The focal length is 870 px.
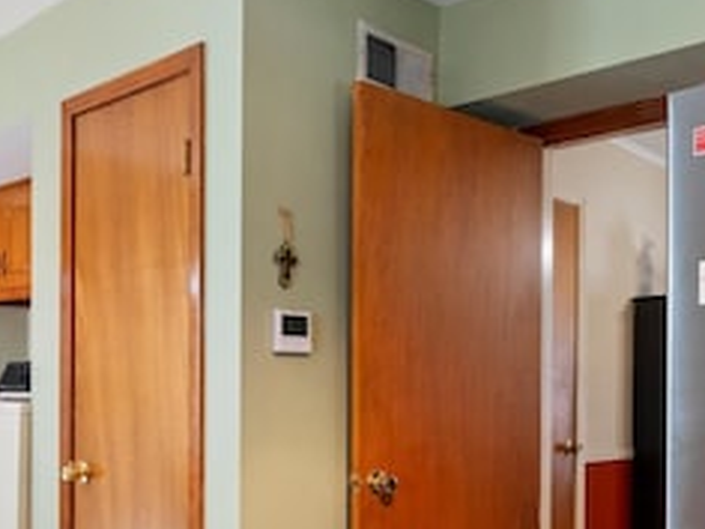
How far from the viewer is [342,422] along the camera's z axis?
2441mm

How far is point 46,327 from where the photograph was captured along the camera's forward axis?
9.76 ft

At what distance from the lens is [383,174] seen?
2450mm

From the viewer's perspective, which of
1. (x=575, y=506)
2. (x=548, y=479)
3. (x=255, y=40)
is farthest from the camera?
(x=575, y=506)

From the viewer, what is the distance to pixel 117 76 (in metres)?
2.76

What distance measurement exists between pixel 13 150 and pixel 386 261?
1.83 metres

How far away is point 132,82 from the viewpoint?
267 cm

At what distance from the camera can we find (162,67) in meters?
2.57

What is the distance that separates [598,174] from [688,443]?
274 centimetres

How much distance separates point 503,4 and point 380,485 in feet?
4.90

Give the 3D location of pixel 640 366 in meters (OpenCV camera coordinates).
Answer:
(1.48, 0.53, 4.34)

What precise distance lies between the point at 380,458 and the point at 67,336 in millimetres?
1125

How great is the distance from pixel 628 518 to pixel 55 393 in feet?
9.12

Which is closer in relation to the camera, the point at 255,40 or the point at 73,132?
the point at 255,40

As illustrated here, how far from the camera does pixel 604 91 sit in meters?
2.68

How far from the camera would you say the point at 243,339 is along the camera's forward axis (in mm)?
2239

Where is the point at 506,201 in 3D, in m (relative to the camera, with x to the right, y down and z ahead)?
(0.49, -0.18, 2.79)

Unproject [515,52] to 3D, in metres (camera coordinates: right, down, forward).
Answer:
(0.50, -0.62, 2.72)

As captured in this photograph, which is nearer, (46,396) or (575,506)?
(46,396)

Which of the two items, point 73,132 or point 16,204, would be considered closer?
point 73,132

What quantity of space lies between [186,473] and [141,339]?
17.2 inches

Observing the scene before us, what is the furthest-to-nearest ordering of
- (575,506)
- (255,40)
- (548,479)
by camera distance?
(575,506) → (548,479) → (255,40)

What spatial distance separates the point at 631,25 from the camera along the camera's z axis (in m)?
2.44
